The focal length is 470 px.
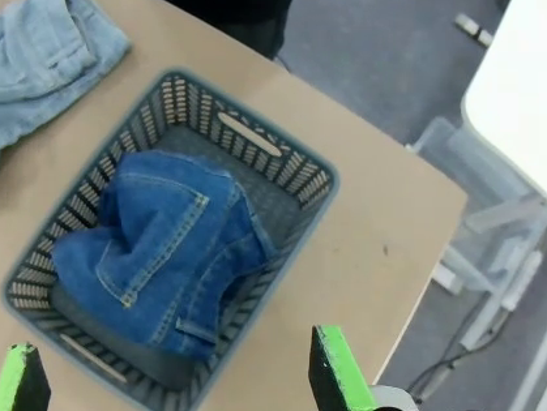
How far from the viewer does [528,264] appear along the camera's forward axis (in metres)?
1.58

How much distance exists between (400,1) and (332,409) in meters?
1.97

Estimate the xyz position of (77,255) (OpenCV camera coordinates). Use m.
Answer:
(-0.176, 0.043, 0.400)

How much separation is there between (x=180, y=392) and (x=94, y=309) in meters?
0.16

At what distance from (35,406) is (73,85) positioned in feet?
1.77

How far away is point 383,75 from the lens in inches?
66.45

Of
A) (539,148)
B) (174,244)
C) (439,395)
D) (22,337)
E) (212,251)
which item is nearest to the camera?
(174,244)

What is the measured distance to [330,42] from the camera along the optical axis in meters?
1.69

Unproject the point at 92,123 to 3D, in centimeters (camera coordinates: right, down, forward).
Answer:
(-23.3, -10.8, 57.6)

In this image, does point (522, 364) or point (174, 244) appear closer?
point (174, 244)

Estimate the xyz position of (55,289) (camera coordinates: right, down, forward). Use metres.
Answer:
(-0.259, 0.097, 0.517)

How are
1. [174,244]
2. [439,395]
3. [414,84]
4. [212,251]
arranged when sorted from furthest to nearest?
[414,84]
[439,395]
[212,251]
[174,244]

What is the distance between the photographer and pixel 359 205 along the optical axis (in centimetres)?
60.3

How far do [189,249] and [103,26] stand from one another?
0.36m

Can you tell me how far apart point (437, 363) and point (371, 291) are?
1110 millimetres

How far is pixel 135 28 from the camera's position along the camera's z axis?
0.62 meters

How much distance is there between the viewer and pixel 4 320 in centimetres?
50.3

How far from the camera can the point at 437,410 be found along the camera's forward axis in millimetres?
1447

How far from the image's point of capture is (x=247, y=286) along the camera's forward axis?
0.53 m

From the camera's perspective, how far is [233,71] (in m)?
0.62

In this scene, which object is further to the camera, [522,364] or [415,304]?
[522,364]

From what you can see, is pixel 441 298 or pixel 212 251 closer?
pixel 212 251

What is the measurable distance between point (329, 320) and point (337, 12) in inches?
58.11
